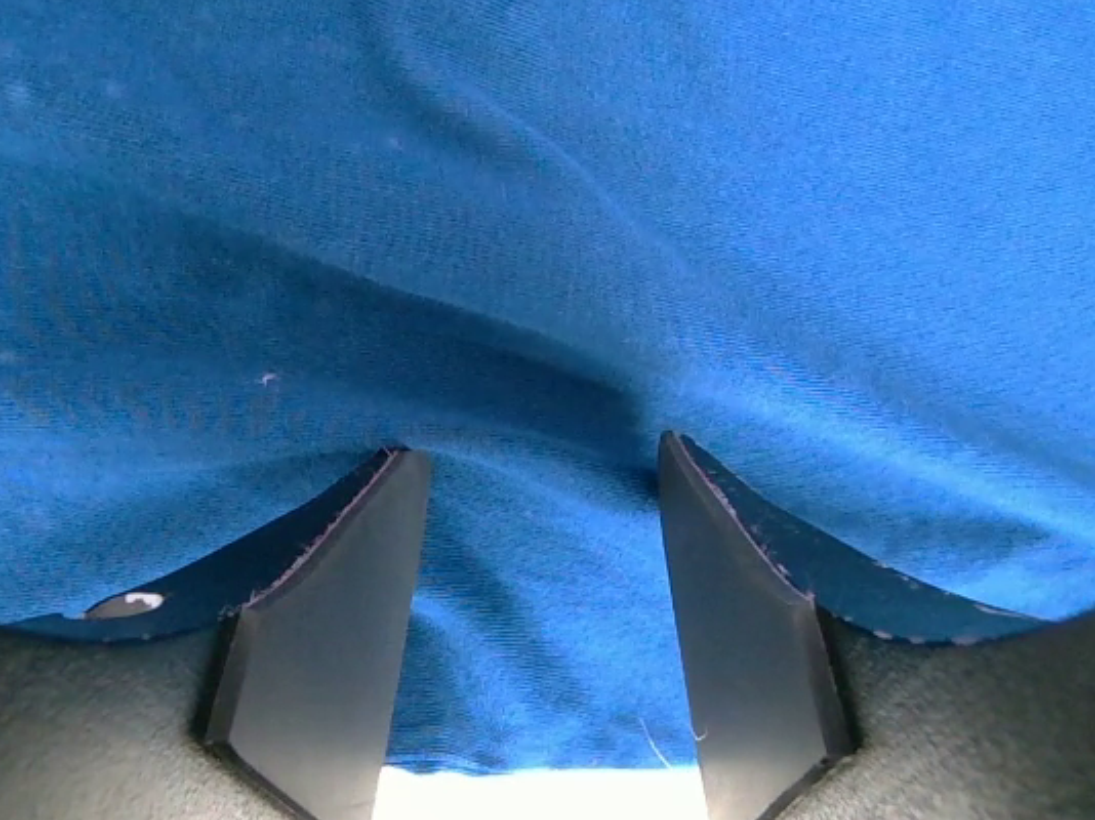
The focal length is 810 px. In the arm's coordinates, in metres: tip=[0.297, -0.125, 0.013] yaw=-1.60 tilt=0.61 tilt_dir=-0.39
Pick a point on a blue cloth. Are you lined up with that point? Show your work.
Blue cloth: pixel (515, 167)
Spot straight below the gripper: (517, 442)
Error right in the picture ≈ 0.001 m
Error up in the picture ≈ 0.051 m
Picture right, in the arm's axes = (cos(yaw), sin(yaw)) = (cos(-1.60), sin(-1.60)) = (-0.029, -1.000)
Picture up, in the arm's axes = (-sin(yaw), cos(yaw)) = (1.000, -0.029)
Move = error right × picture right + error up × picture up = 0.001 × (-0.029, -1.000) + 0.051 × (1.000, -0.029) = (0.051, -0.002) m
New position = tip + move = (0.297, -0.125) + (0.051, -0.002) = (0.348, -0.127) m
Distance to move = √(0.051² + (-0.002)²) = 0.051 m
Lined up (within 0.02 m)? 0.051 ≥ 0.02, so no
